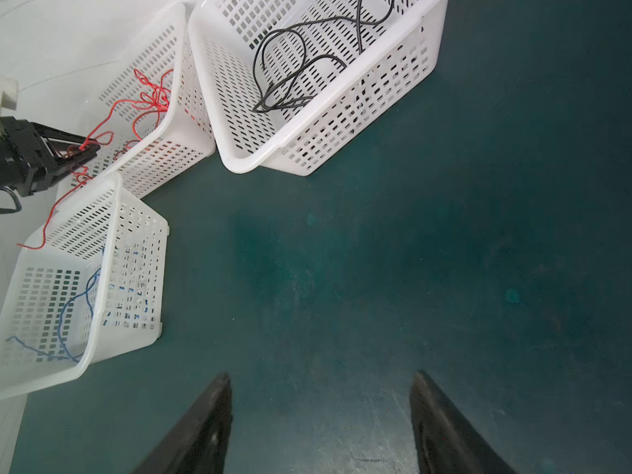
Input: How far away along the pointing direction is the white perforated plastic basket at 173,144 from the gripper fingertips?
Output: 36.7 centimetres
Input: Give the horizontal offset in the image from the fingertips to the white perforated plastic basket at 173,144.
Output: left 21.7 centimetres
